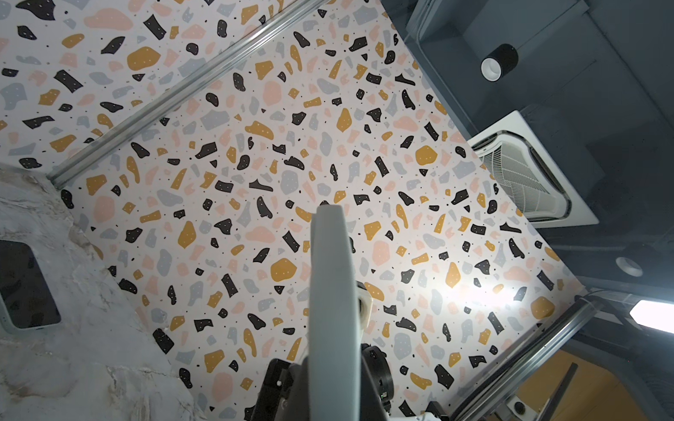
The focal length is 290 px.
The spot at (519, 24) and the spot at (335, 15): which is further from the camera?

the spot at (519, 24)

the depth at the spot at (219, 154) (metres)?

around 0.746m

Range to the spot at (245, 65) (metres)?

around 0.763m

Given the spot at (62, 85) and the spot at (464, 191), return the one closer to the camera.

the spot at (62, 85)

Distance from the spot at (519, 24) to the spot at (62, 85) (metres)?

around 3.139m

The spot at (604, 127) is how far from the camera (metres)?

around 2.397m

